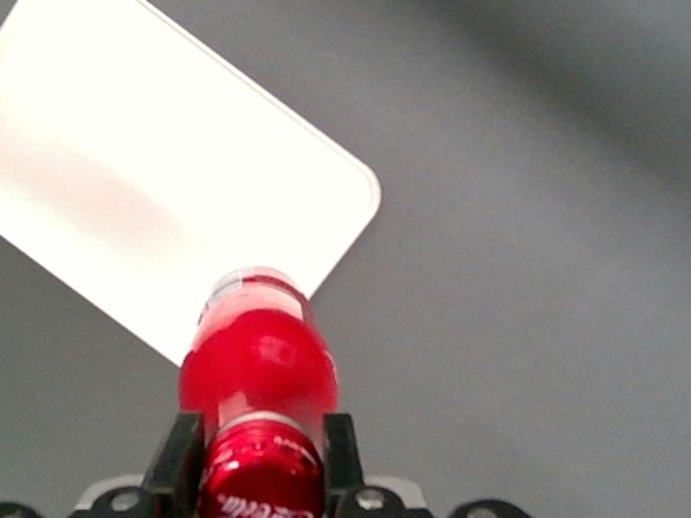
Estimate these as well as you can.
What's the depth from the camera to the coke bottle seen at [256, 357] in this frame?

approximately 179 millimetres

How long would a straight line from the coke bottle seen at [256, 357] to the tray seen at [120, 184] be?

approximately 462 millimetres

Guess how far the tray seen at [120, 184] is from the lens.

approximately 590 millimetres

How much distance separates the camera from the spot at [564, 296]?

approximately 622 millimetres

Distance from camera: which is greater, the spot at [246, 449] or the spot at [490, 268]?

the spot at [490, 268]

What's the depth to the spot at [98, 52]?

approximately 564 millimetres

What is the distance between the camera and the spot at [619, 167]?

approximately 597 millimetres

